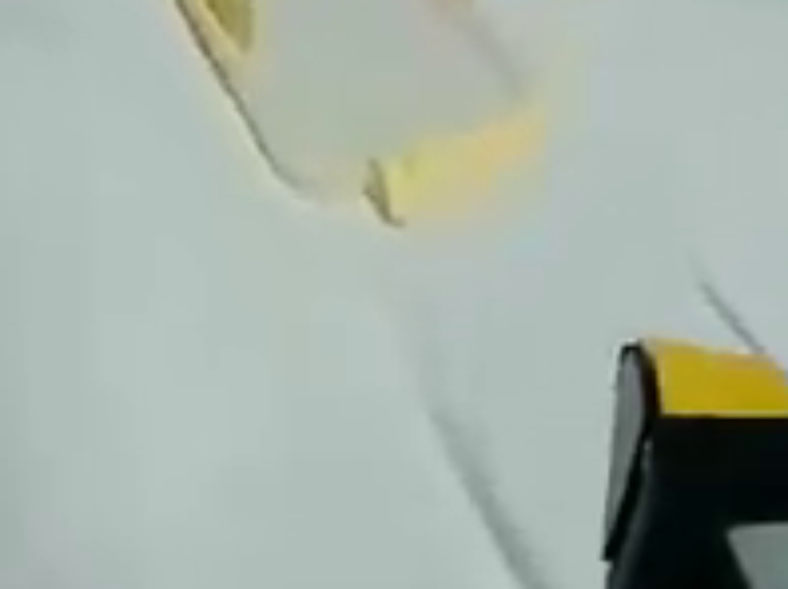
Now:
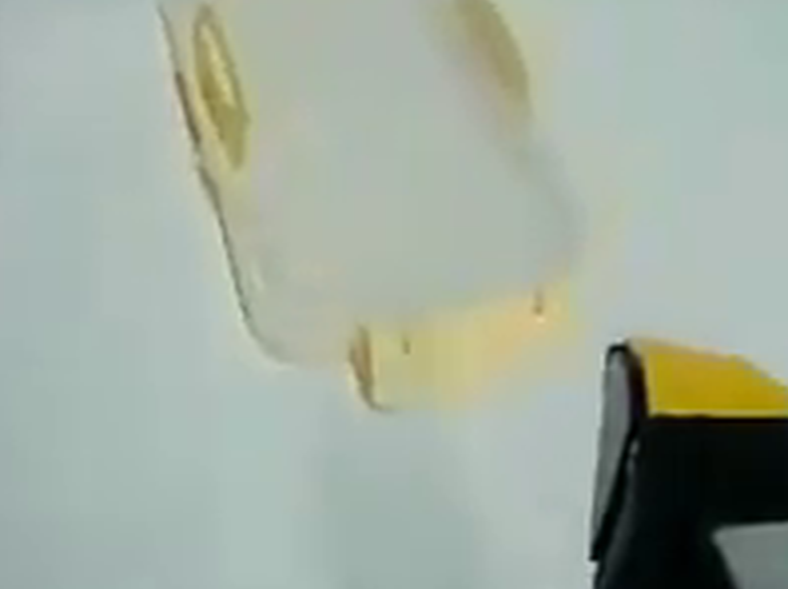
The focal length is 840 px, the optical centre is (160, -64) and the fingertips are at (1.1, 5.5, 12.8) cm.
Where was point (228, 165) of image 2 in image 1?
[236, 49]
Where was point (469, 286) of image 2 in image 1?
[448, 125]
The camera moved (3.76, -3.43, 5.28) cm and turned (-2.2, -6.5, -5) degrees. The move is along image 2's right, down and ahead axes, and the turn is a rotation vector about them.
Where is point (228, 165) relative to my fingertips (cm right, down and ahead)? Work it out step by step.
Same point in image 1: (236, 49)
Lens distortion: small
With the camera's turn undone = (236, 49) rotated by (2.2, 6.5, 5) degrees = (324, 28)
Disparity in y = 28 - 165 = -137 px
Pixels from centre = 28 - (-64) = 92 px
Depth = (focal length × move down - pixels from centre × move ahead) / disparity = (840 × (-3.43) - 92 × 5.28) / (-137) = (-2881.2 - 485.76) / (-137) = -3366.96 / (-137) = 24.6 cm
Right of the camera ≈ 2.0 cm
Down from the camera ≈ 6.9 cm
Offset = (right, down, depth) - fingertips = (2.0, 6.9, 24.6) - (1.1, 5.5, 12.8) = (0.9, 1.4, 11.8) cm
Between the fingers? no
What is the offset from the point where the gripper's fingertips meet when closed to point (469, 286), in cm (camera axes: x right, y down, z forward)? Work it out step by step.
Same point in image 1: (448, 125)
Lens distortion: too large to triangulate
Estimated depth ≈ 21.5 cm
Right of the camera ≈ 8.9 cm
Down from the camera ≈ 10.1 cm
Offset = (right, down, depth) - fingertips = (8.9, 10.1, 21.5) - (1.1, 5.5, 12.8) = (7.8, 4.6, 8.7) cm
Between the fingers? no
